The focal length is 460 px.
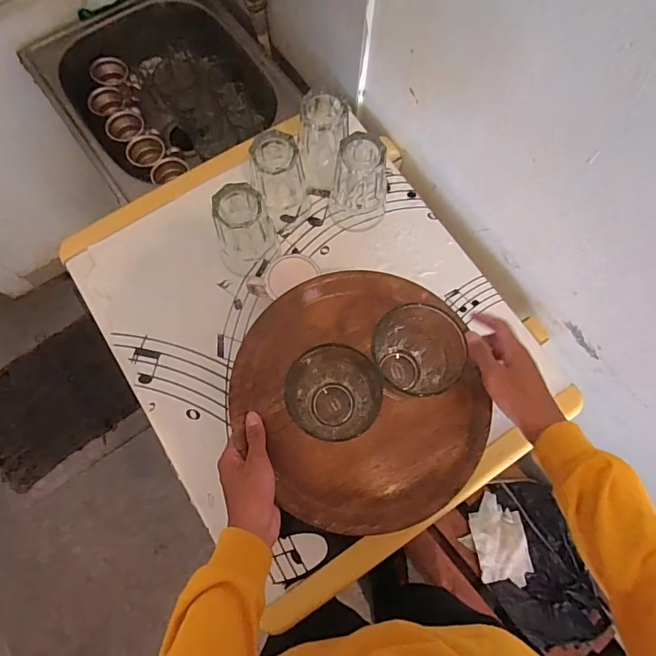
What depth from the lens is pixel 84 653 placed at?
121.0cm

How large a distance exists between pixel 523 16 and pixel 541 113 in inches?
3.83

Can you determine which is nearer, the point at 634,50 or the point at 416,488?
the point at 634,50

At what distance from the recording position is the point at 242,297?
66.1cm

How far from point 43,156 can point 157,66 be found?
0.440 metres

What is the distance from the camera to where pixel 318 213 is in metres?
0.703

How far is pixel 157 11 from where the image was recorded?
100.4 centimetres

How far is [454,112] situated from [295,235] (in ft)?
0.909

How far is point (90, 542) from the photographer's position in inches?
51.43

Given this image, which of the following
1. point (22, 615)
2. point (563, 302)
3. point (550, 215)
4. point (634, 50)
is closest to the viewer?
point (634, 50)

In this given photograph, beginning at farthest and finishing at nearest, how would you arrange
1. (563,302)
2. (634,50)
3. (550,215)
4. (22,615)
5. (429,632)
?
(22,615)
(563,302)
(550,215)
(429,632)
(634,50)

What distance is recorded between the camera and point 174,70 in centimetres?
96.8

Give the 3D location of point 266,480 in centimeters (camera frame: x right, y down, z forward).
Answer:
(-6.3, 15.7, 46.7)

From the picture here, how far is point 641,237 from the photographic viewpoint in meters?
0.496

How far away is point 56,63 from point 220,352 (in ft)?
2.269

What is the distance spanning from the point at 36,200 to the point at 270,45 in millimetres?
822

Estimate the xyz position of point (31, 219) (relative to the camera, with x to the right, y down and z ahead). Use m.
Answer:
(-0.855, -0.312, 1.313)

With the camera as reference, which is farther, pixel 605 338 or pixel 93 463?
pixel 93 463

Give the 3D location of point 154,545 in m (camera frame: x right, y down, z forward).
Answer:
(-0.495, 0.620, 1.299)

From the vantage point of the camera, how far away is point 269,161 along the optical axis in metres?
0.624

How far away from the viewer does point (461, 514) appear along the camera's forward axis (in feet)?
3.107

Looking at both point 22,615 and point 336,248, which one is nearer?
point 336,248

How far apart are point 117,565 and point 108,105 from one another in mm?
1187
